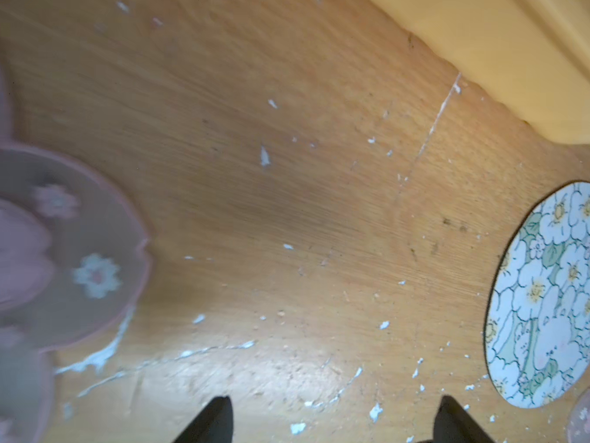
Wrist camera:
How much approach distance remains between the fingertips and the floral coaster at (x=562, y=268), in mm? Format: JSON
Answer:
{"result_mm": 138}
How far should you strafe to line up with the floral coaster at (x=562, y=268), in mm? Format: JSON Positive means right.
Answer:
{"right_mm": 195}
